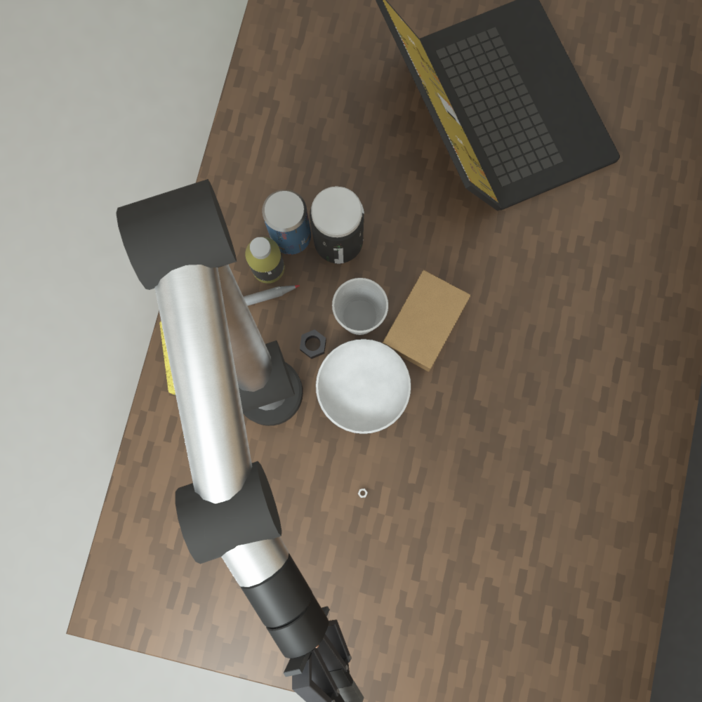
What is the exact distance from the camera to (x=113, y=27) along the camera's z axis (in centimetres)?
203.2

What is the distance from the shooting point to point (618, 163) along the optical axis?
124.2 cm

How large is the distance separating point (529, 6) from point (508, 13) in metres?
0.039

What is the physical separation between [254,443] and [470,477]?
1.114 ft

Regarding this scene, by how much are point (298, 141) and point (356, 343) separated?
1.192ft

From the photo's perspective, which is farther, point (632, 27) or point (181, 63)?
point (181, 63)

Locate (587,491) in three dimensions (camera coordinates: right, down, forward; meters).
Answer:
(0.365, 0.217, 1.153)

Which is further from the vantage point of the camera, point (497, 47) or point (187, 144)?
point (187, 144)

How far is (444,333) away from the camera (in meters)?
1.162

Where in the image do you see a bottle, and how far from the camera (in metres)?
(265, 260), 1.121 metres

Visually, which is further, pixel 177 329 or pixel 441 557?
pixel 441 557

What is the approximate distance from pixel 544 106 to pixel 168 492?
87.4 centimetres

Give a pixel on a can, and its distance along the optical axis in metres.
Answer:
(287, 221), 1.100 metres

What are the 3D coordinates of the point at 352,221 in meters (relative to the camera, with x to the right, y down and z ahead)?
(0.003, -0.186, 1.078)

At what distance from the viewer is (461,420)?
1.173 meters

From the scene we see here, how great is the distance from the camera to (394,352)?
1.152m

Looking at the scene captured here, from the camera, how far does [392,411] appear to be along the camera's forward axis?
1.158 metres

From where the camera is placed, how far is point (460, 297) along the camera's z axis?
117.1 cm

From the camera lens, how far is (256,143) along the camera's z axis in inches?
49.24
